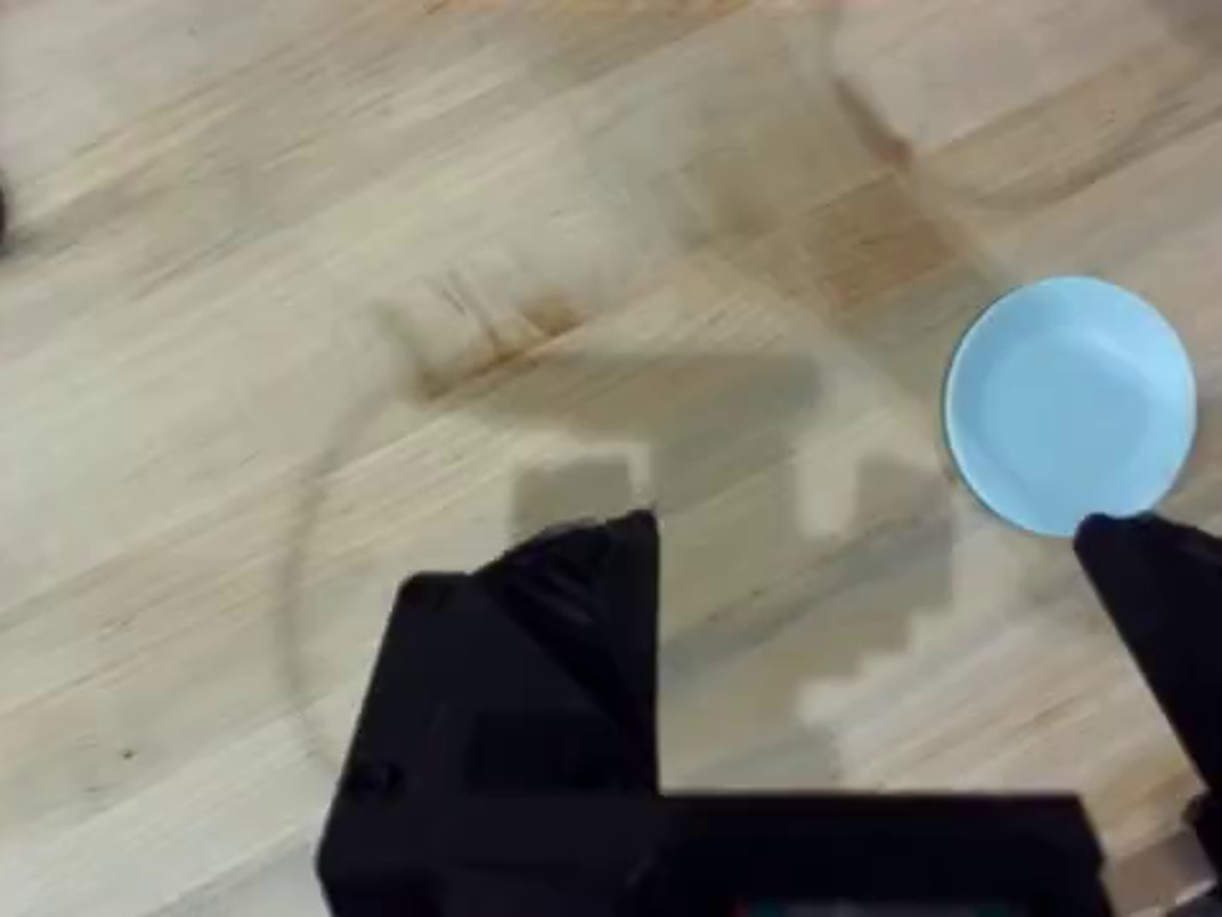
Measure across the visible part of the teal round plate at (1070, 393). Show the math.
True size ≈ 11.5 cm
Edges: (949, 443), (1191, 363)
Apparent size = √((1191 − 949)² + (443 − 363)²) = 255 px
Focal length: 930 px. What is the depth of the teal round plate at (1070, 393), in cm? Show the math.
Depth = focal length × true size ÷ apparent size = 930 × 11.5 ÷ 255 = 41.9 cm
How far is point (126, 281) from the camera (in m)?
0.384
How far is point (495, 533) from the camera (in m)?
0.397
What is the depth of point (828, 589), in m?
0.409
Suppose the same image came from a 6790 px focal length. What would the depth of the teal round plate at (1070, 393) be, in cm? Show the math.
Depth = focal length × true size ÷ apparent size = 6790 × 11.5 ÷ 255 = 306.2 cm
